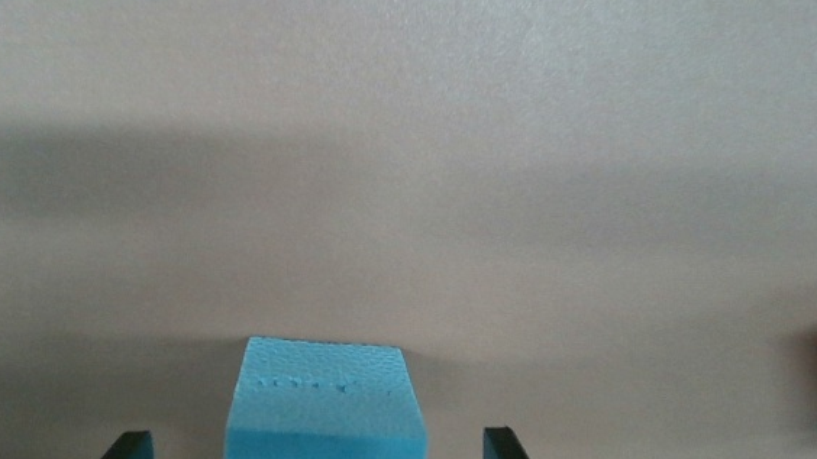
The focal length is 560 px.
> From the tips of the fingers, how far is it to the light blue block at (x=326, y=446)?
7 millimetres
